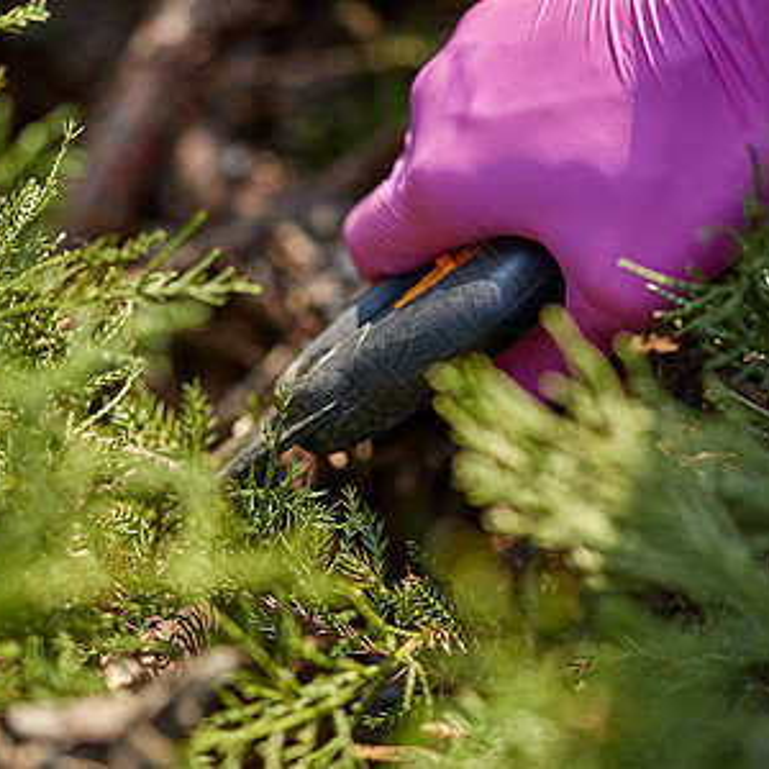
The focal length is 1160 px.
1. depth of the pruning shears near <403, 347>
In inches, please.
about 13.2 inches
